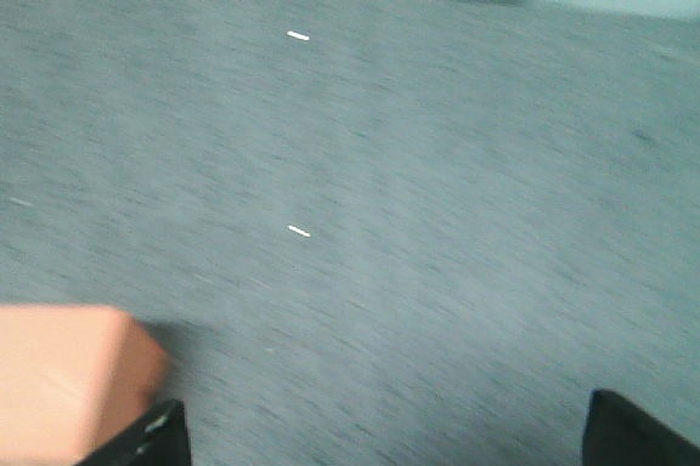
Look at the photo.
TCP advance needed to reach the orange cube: 107 mm
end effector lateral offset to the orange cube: 121 mm to the left
